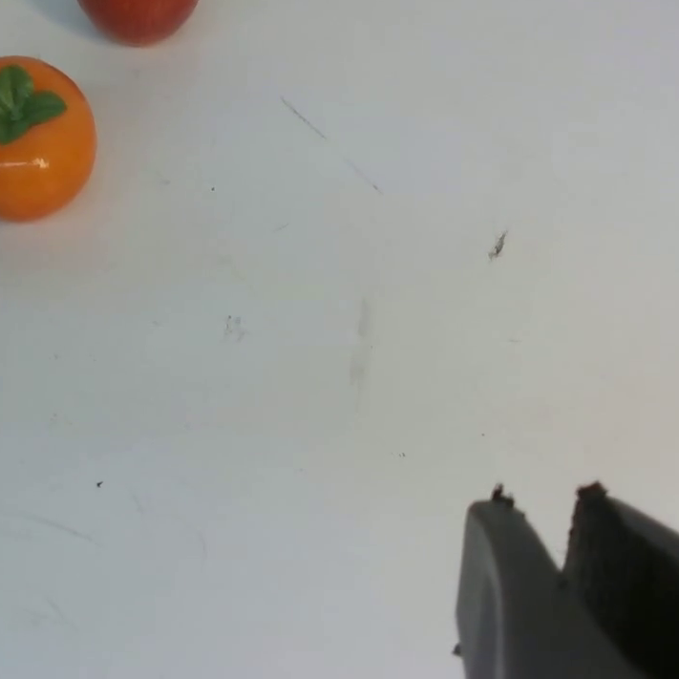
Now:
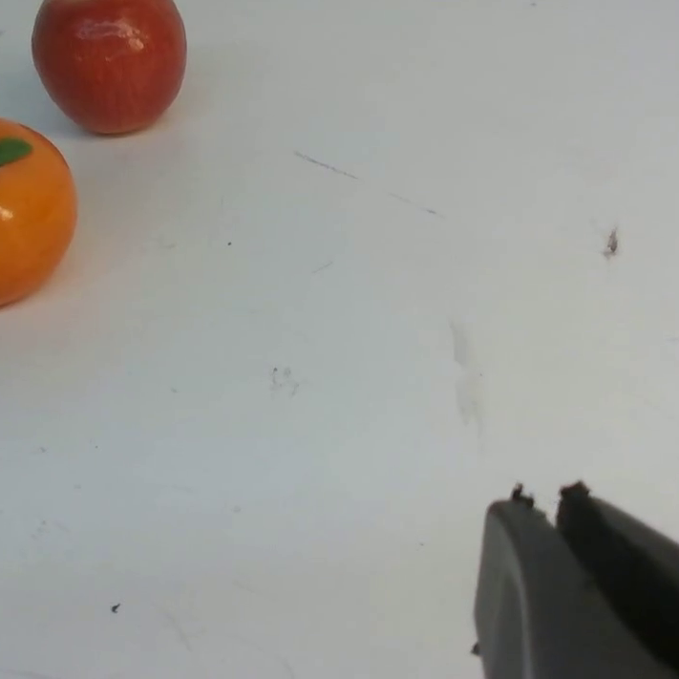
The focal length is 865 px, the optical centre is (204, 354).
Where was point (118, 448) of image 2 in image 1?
[110, 364]
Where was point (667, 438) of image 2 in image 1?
[478, 420]
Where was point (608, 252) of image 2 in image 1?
[493, 253]
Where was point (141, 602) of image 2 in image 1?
[115, 483]
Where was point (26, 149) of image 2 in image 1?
[61, 108]
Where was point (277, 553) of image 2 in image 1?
[207, 462]
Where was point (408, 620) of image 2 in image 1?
[280, 520]
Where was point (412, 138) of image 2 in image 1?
[379, 103]
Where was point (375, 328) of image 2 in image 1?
[308, 293]
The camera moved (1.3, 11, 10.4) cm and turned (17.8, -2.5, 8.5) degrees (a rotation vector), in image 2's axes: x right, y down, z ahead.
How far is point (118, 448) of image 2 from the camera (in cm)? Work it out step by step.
Match in image 1: (110, 364)
Lens distortion: small
With the camera's turn undone = (110, 364) rotated by (-17.8, 2.5, -8.5) degrees = (167, 653)
Shift in y = 653 - 448 = 205 px
Pixels from centre = 653 - 354 = 299 px
Depth = (focal length · move down - pixels from centre · move ahead) / shift = (865 · 11 - 299 · 10.4) / 205 = (9515 - 3109.6) / 205 = 6405.4 / 205 = 31.2 cm
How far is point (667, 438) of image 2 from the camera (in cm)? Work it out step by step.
Match in image 1: (478, 420)
Lens distortion: small
With the camera's turn undone = (478, 420) rotated by (-17.8, 2.5, -8.5) degrees = (569, 659)
Shift in y = 659 - 438 = 221 px
Pixels from centre = 659 - 354 = 305 px
Depth = (focal length · move down - pixels from centre · move ahead) / shift = (865 · 11 - 305 · 10.4) / 221 = (9515 - 3172) / 221 = 6343 / 221 = 28.7 cm
